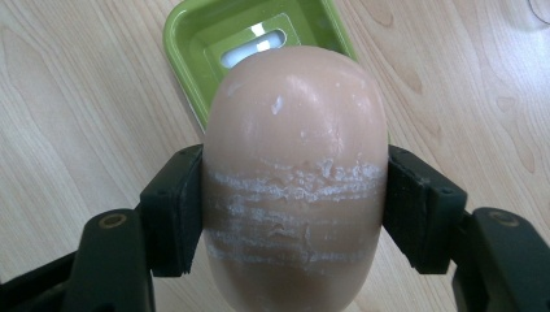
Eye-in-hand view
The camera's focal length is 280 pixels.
* **distance from camera to the spot at pixel [210, 128]:** 3.0 in.
* **distance from camera to the green slotted soap dish at [214, 39]:** 6.7 in.
* **distance from camera to the spot at pixel [247, 183]:** 2.8 in.
